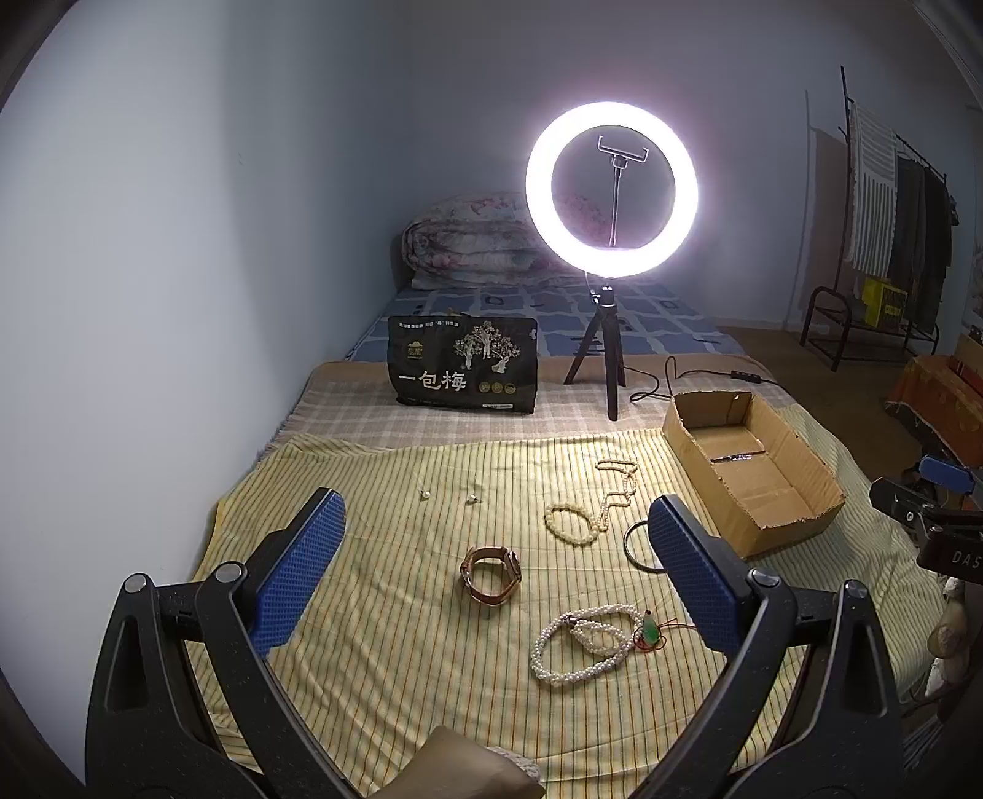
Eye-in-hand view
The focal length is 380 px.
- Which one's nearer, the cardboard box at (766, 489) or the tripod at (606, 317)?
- The cardboard box, it seems.
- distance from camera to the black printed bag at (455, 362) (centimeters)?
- The camera is 57.8 cm from the black printed bag at (455, 362).
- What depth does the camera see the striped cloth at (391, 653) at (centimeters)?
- 26.4 cm or so.
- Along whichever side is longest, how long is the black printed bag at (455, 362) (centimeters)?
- Maybe 23.6 cm.
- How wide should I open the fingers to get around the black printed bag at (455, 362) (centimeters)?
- 14.2 cm or so.
